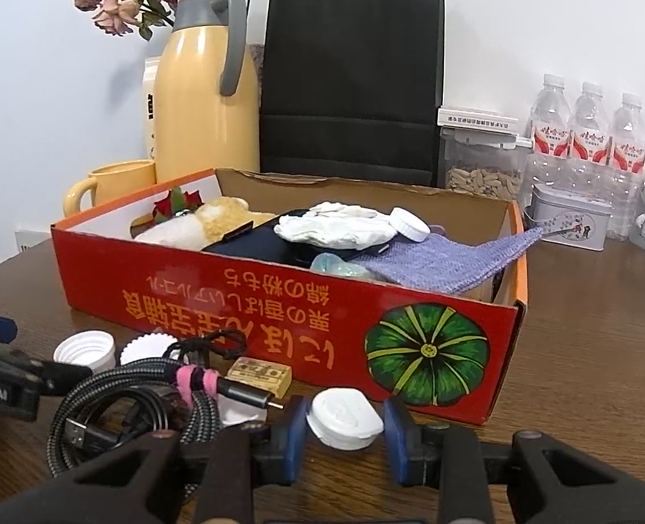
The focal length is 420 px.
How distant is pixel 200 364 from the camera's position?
0.210m

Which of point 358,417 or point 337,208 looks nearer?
point 358,417

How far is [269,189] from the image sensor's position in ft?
1.490

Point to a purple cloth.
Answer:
(436, 260)

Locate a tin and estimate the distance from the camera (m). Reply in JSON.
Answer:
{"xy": [568, 224], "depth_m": 0.471}

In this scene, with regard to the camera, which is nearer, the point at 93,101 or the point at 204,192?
the point at 204,192

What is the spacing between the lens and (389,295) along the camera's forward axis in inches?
7.33

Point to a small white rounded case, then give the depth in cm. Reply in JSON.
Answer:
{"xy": [345, 417], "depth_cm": 13.7}

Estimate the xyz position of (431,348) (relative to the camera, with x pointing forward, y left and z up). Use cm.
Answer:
(18.7, -5.0, -3.9)

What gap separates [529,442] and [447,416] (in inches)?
4.99

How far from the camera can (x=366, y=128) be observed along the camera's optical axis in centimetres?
55.1

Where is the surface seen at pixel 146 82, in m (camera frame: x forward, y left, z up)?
(0.559, 0.266, 0.275)

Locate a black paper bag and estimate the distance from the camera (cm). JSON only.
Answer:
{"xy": [352, 80], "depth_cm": 53.9}

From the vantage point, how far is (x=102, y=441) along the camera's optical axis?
0.535 ft

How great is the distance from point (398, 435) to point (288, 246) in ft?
0.629

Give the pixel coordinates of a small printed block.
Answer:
[256, 374]

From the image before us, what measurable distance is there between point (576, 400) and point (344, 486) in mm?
149

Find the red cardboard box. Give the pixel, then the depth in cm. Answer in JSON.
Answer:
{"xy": [289, 318], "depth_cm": 21.4}

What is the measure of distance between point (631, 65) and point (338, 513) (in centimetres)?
70.1

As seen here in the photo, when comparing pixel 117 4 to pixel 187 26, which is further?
pixel 117 4

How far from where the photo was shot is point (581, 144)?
0.504 metres

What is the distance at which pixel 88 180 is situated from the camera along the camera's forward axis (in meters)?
0.476

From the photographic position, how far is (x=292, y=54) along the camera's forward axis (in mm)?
557
